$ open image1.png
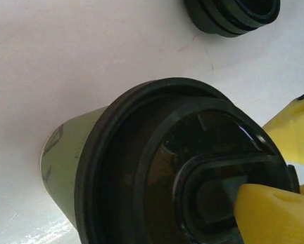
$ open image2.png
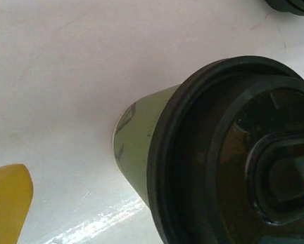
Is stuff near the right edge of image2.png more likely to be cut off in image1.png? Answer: no
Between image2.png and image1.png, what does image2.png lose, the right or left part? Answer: right
